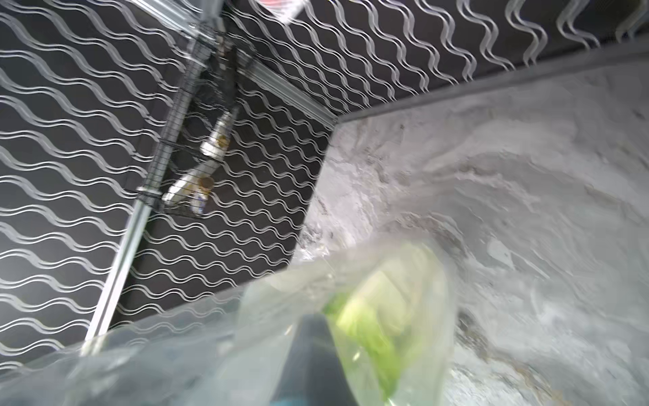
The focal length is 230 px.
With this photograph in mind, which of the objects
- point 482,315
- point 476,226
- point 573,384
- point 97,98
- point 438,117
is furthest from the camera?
point 97,98

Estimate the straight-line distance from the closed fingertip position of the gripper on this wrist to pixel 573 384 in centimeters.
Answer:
28.5

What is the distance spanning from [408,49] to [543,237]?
32.9 cm

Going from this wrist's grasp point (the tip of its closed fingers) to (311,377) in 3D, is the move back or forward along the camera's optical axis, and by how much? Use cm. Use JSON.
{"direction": "back", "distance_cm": 3.0}

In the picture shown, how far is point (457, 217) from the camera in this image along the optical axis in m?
0.333

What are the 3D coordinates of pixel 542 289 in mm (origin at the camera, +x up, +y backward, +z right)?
(-90, -243, 243)

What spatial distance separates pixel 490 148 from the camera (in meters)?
0.323

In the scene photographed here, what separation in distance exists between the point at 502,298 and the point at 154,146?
67.8 cm

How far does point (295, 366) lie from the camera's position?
2.71 inches

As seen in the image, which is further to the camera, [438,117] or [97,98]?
[97,98]

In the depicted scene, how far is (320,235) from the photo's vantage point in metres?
0.583

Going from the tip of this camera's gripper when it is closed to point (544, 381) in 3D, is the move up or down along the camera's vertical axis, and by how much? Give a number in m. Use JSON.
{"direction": "down", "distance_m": 0.117}

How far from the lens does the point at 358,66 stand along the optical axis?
478mm

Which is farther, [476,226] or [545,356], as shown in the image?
[476,226]

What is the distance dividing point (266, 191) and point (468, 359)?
56.1 centimetres

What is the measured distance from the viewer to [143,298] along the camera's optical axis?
21.65 inches

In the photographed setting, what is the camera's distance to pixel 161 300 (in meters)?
0.571

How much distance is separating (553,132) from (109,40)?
2.536 feet

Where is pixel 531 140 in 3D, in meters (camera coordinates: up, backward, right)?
(0.070, -0.288, 0.275)

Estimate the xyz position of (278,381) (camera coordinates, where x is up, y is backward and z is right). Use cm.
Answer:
(-20.0, -26.8, -4.4)

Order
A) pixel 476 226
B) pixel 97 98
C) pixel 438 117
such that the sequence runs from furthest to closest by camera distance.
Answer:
pixel 97 98
pixel 438 117
pixel 476 226

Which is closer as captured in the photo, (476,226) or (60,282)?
(476,226)

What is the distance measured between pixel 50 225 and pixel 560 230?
823 mm

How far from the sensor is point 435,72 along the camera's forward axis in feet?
1.358

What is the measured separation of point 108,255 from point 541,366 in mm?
743

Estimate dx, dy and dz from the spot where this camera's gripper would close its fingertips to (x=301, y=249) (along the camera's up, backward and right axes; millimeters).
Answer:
(-81, -545, -42)

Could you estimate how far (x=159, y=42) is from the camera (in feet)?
1.664
